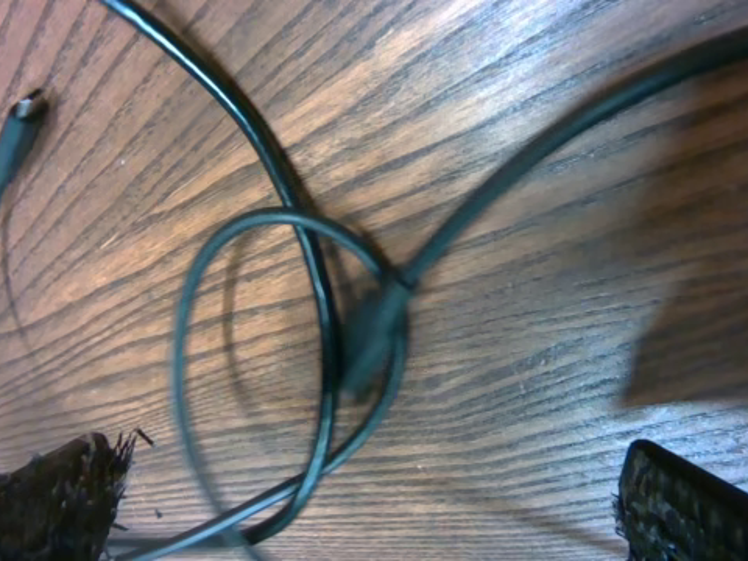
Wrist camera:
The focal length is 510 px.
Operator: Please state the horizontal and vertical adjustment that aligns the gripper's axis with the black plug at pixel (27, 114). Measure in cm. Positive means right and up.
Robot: (-10.7, 5.3)
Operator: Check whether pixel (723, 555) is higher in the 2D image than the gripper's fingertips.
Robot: no
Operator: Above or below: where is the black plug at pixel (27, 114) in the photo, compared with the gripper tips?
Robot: above
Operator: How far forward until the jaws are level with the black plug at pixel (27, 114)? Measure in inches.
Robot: 3.4
